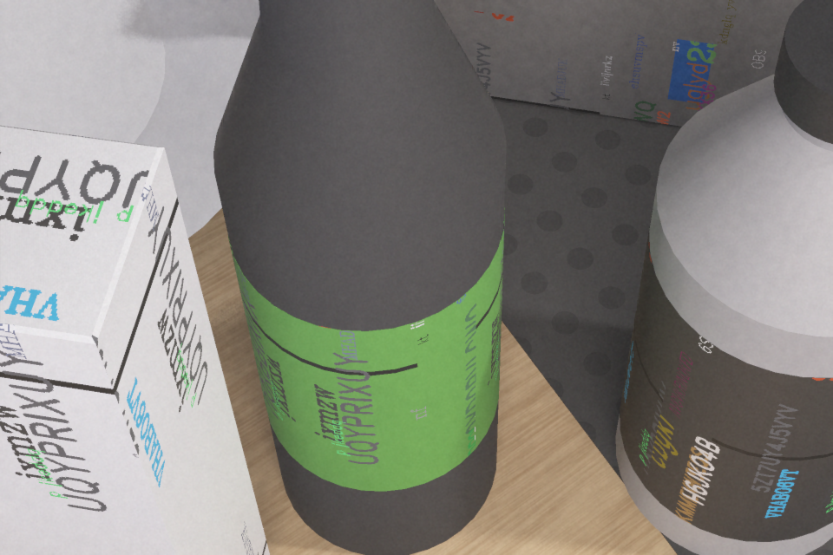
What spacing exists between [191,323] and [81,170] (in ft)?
0.154

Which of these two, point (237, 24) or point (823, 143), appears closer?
point (823, 143)

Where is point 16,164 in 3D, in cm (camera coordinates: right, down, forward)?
(-6.7, -1.9, 26.5)

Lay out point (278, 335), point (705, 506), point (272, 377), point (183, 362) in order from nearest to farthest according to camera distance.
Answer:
point (183, 362), point (278, 335), point (272, 377), point (705, 506)

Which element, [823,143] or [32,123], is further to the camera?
[32,123]

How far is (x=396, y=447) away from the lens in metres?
0.371

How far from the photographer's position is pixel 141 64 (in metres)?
0.516

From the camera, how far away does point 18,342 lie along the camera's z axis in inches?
9.86

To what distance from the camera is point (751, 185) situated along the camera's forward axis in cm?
31.8

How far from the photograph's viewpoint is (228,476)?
34.9cm

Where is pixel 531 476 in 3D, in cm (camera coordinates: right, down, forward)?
(3.2, 5.5, 43.5)

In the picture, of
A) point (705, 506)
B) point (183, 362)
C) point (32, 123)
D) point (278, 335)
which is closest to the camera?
point (183, 362)

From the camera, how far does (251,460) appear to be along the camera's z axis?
440mm

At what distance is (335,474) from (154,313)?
0.400 ft

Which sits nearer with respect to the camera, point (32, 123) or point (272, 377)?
point (272, 377)

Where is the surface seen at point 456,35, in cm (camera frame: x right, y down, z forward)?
(1.2, -7.4, 48.6)

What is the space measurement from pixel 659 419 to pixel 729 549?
51 mm

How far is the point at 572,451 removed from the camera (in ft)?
1.440

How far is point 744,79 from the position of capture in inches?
18.71

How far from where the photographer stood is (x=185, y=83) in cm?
50.6

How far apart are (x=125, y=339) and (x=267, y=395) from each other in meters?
0.122

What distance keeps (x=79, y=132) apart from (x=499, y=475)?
0.577 ft

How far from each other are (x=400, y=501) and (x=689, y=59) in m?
0.167
